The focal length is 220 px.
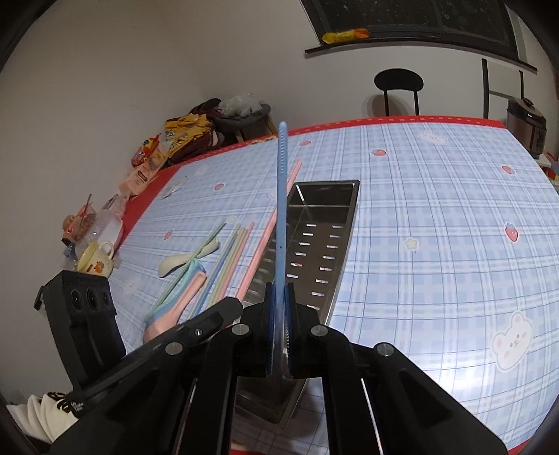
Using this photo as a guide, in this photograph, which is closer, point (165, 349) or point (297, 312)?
point (165, 349)

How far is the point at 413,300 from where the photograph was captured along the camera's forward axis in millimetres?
177

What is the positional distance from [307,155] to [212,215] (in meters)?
0.231

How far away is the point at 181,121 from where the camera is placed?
3.211ft

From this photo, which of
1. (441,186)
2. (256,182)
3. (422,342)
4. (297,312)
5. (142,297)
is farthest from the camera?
(256,182)

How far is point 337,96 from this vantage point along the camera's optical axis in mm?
1015

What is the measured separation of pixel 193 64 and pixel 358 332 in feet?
5.207

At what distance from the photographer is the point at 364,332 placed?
179mm

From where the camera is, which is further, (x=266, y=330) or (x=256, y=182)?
(x=256, y=182)

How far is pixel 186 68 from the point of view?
3.376 ft

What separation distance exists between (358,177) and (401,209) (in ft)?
0.324

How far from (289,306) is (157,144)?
39.59 inches

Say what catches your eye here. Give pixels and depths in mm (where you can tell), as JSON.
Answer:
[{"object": "long steel tray", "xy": [325, 245], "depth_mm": 265}, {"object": "blue chopstick", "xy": [281, 196]}, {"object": "blue checked tablecloth", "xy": [436, 245], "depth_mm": 200}]

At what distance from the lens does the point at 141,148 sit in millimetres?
793

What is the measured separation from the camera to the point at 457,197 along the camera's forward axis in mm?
223

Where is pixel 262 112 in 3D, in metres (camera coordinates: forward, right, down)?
(1.041, -0.082, -0.651)

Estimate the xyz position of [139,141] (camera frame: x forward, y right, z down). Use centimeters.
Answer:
(85.6, -70.2, -46.1)

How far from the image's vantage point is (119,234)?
21.07 inches
